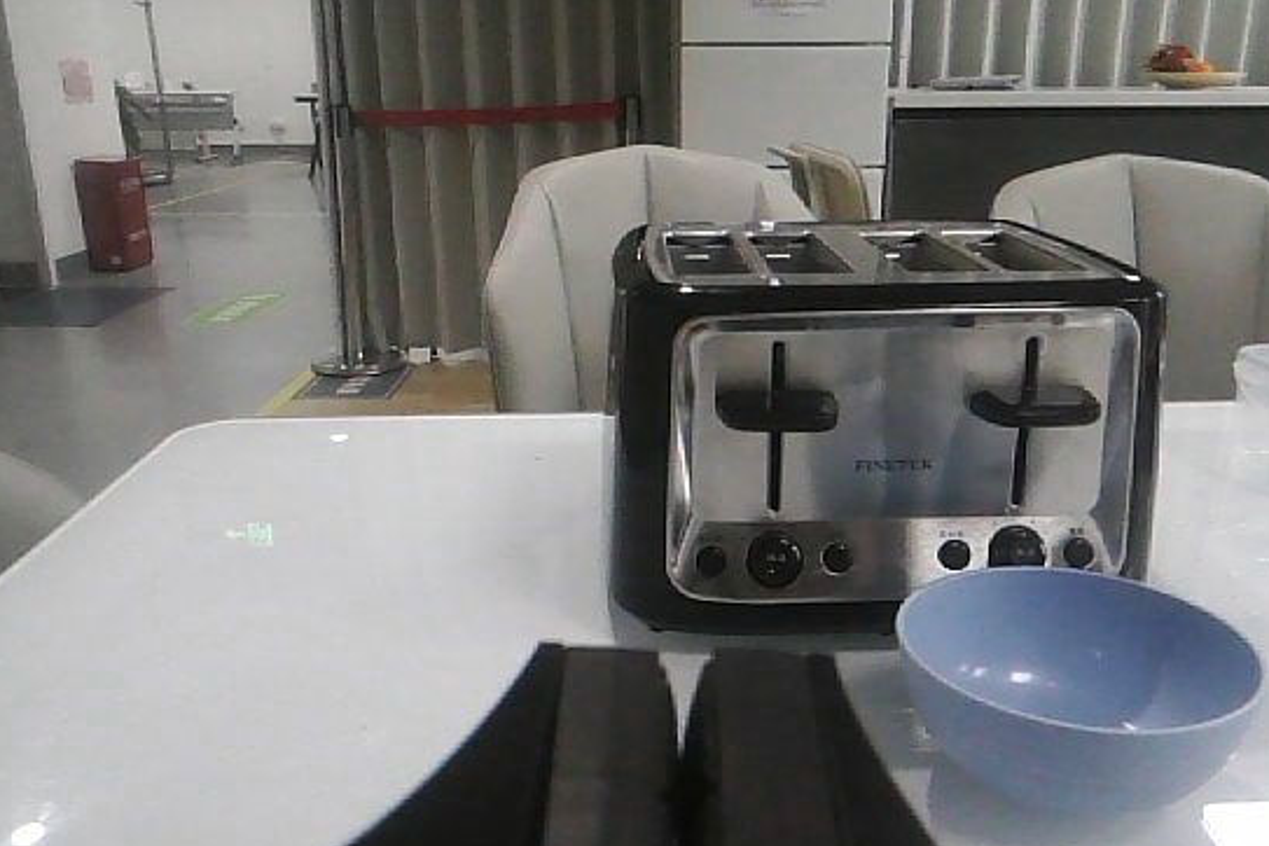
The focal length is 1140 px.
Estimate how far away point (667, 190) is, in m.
1.585
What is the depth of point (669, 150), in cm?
161.1
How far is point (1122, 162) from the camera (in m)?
1.452
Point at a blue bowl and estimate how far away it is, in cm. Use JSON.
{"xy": [1076, 692], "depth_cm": 49.3}
